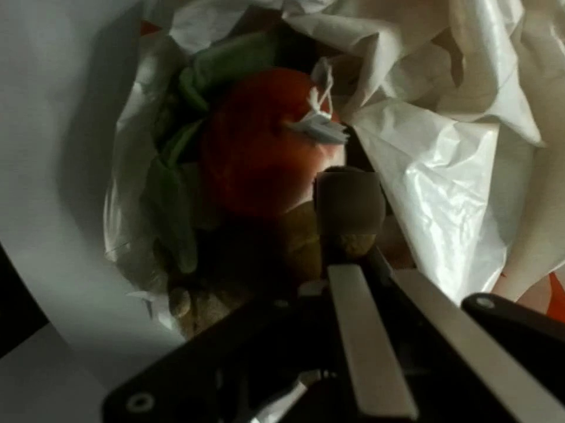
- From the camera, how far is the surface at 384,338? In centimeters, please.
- roughly 9.8 centimeters
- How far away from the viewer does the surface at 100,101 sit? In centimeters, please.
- roughly 38.4 centimeters
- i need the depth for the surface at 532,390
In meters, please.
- roughly 0.079 meters
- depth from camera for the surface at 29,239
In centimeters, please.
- roughly 55.1 centimeters
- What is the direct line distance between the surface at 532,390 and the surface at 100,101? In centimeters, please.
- roughly 39.2 centimeters
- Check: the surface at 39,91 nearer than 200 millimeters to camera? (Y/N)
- N
